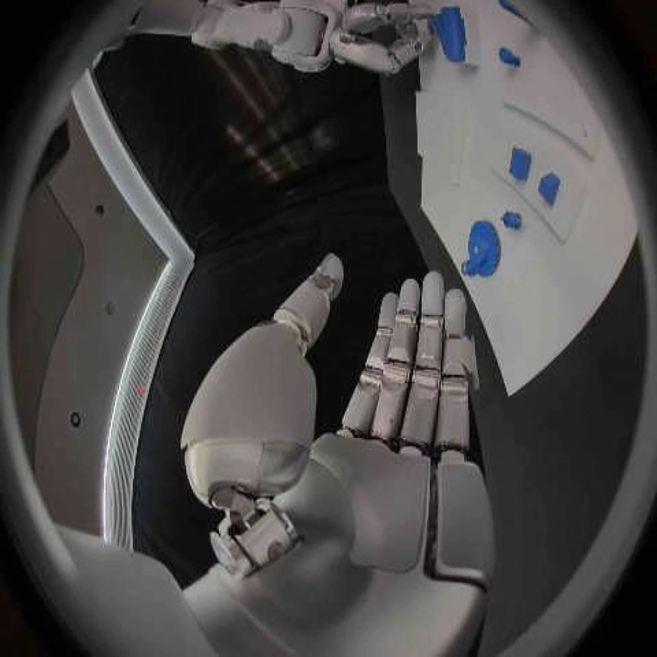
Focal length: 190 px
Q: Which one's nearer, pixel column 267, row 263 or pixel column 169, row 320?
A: Looks like pixel column 267, row 263.
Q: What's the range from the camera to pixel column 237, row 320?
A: Maybe 0.968 meters.
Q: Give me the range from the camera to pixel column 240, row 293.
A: That's 1.047 meters.
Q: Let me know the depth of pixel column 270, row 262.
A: Maybe 1.043 meters.
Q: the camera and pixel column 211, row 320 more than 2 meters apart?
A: no
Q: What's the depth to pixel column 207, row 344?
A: About 1.010 meters from the camera.
